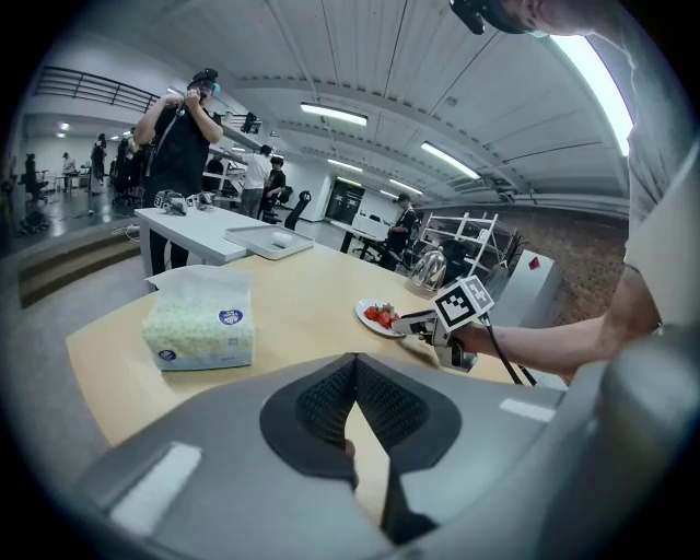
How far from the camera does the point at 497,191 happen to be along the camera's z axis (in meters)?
2.497

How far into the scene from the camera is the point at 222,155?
2.050 meters

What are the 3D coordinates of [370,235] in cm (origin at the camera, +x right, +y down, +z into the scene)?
(27.7, -60.9, 251.3)

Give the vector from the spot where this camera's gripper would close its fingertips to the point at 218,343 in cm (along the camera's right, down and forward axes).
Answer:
(-16.0, 2.5, 3.8)

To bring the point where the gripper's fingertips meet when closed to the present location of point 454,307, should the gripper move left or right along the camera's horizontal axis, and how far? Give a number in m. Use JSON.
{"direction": "right", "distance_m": 0.159}

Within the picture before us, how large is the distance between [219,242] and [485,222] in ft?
12.173

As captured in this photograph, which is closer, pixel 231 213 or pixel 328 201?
pixel 231 213

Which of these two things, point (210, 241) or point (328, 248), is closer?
point (210, 241)

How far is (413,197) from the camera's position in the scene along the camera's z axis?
192.84 inches

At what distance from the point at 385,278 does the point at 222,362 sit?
0.700 meters

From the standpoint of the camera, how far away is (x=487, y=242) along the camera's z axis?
253.3 centimetres

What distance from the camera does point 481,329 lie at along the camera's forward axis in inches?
9.28

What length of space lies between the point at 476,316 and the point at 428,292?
50.2cm

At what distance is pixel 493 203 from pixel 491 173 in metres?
0.849

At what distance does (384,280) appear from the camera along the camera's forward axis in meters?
0.744

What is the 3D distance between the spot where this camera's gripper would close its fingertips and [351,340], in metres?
0.227

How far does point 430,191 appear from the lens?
4662 millimetres

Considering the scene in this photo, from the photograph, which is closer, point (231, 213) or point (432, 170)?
point (231, 213)

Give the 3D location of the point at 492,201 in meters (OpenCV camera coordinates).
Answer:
(3.300, -1.720, 2.995)

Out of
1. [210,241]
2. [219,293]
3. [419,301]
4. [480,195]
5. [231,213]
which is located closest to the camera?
[219,293]

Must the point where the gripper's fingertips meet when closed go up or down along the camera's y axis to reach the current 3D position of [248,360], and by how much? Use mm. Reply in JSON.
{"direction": "down", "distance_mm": 61}

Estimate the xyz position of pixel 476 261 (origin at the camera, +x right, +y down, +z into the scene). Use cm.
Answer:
(225.9, -23.3, 259.2)

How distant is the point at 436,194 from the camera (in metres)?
4.617

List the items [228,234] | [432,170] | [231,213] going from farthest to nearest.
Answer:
[432,170] > [231,213] > [228,234]

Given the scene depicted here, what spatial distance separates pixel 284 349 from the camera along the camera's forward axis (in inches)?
9.67

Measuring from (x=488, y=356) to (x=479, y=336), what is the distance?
32.6 cm

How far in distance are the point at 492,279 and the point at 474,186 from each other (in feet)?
7.053
